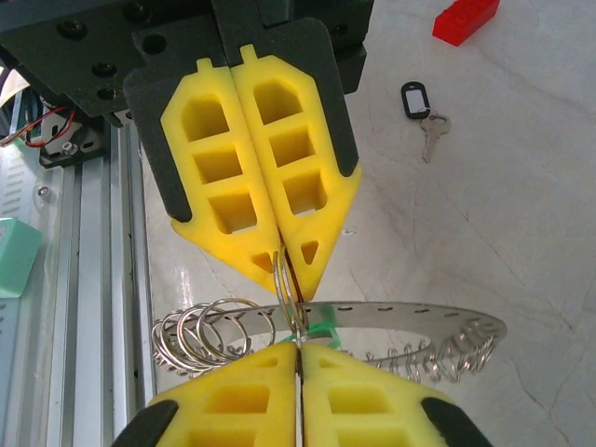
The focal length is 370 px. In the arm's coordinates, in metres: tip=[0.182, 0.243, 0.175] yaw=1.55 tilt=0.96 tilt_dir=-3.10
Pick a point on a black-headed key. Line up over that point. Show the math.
Black-headed key: at (417, 101)
Where the gripper would land: (322, 400)
Gap right in the picture ≈ 0.099 m
Gap up in the picture ≈ 0.247 m
Picture right, in the arm's axes = (cos(yaw), sin(yaw)) = (cos(1.55), sin(1.55)) = (0.021, 1.000)
Picture up, in the arm's axes = (-sin(yaw), cos(yaw)) = (-1.000, 0.021)
Move = gap right · picture right + gap up · picture up = 0.099 · (0.021, 1.000) + 0.247 · (-1.000, 0.021) = (-0.245, 0.104) m
Target = tip + move = (0.182, 0.243) + (-0.245, 0.104) = (-0.063, 0.347) m
Length of the move = √((-0.245)² + 0.104²) = 0.266 m
Already lined up (within 0.02 m)? 0.266 ≥ 0.02, so no
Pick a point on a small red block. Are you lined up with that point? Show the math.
Small red block: at (466, 18)
Where the gripper would land: (322, 400)
Gap right in the picture ≈ 0.157 m
Gap up in the picture ≈ 0.335 m
Picture right, in the arm's axes = (cos(yaw), sin(yaw)) = (cos(1.55), sin(1.55)) = (0.021, 1.000)
Picture up, in the arm's axes = (-sin(yaw), cos(yaw)) = (-1.000, 0.021)
Move = gap right · picture right + gap up · picture up = 0.157 · (0.021, 1.000) + 0.335 · (-1.000, 0.021) = (-0.332, 0.164) m
Target = tip + move = (0.182, 0.243) + (-0.332, 0.164) = (-0.150, 0.407) m
Length of the move = √((-0.332)² + 0.164²) = 0.370 m
Lined up (within 0.02 m)? 0.370 ≥ 0.02, so no
